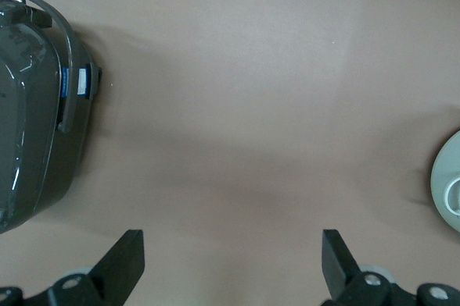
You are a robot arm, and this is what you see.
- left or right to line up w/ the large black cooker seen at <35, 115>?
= left
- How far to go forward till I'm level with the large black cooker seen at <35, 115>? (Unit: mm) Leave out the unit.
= 279
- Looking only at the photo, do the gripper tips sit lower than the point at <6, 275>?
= no
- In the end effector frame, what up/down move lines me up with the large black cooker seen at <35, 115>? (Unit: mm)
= up by 48
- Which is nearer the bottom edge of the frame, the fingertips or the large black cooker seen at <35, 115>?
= the fingertips
